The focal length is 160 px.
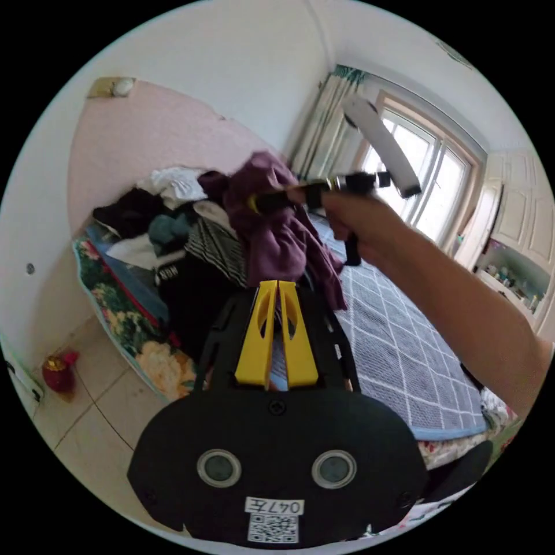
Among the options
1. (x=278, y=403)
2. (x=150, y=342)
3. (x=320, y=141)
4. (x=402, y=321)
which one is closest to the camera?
(x=278, y=403)

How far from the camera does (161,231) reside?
263mm

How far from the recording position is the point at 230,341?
75 mm

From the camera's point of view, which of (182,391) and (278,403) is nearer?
(278,403)

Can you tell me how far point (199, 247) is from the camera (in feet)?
0.781

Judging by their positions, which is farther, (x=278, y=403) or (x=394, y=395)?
(x=394, y=395)

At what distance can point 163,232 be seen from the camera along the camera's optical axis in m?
0.262

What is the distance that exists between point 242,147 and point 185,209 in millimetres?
1011

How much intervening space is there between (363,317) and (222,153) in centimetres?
115.1

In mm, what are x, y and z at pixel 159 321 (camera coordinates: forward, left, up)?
(256, 229, -76)

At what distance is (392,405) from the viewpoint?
0.799ft

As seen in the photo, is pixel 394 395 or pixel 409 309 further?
pixel 409 309

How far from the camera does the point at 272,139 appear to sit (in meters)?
1.132

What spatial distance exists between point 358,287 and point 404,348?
32.7cm

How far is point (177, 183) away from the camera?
43.3 cm

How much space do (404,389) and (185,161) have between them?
1.239 metres

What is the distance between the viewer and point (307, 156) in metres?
1.536

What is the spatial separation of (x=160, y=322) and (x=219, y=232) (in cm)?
20.5

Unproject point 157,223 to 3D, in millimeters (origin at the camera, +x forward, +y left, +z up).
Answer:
(273, 256, 123)

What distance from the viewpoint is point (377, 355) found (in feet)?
1.202

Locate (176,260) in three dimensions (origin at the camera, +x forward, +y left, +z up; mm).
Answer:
(242, 175, 37)

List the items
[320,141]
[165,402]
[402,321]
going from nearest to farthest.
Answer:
[165,402] → [402,321] → [320,141]

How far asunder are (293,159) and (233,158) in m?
1.049
